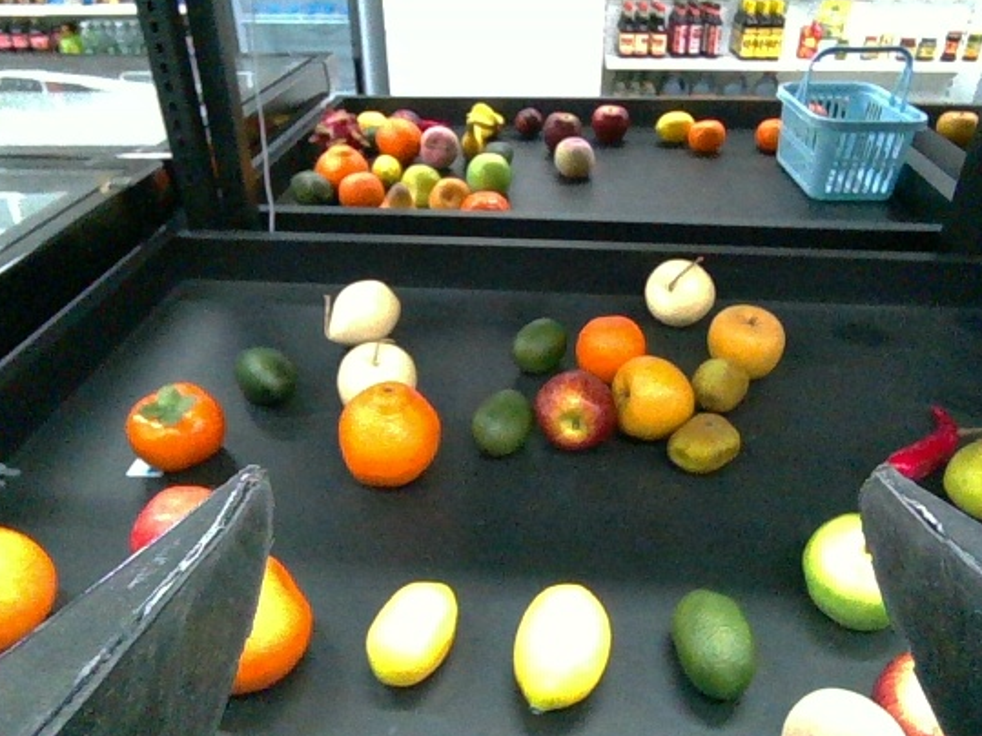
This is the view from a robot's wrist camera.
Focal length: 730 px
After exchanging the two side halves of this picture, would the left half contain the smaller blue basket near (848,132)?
Yes

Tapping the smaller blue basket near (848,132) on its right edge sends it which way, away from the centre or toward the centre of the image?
Toward the centre

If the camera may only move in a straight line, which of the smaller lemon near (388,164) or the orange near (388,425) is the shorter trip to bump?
The orange

